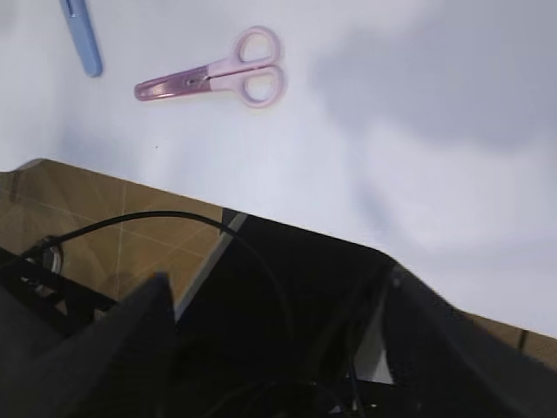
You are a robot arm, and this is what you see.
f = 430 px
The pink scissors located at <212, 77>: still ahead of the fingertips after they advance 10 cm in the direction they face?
yep
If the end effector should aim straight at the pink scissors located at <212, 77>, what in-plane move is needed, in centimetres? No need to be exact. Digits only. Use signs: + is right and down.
(-4, -2)
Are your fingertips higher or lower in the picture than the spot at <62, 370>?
higher
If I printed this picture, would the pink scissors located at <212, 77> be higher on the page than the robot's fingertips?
yep
